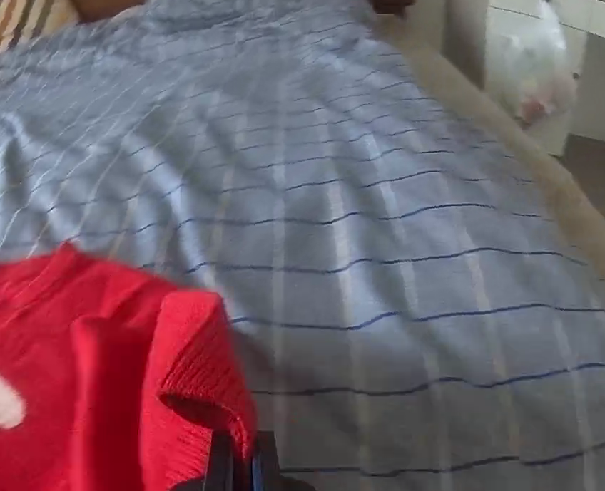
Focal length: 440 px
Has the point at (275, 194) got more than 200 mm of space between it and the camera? Yes.
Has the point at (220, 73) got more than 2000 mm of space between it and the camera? No.
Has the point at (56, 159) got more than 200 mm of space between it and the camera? Yes.
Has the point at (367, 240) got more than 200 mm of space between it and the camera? Yes.
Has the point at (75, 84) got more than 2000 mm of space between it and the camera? No.
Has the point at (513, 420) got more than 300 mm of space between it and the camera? No.
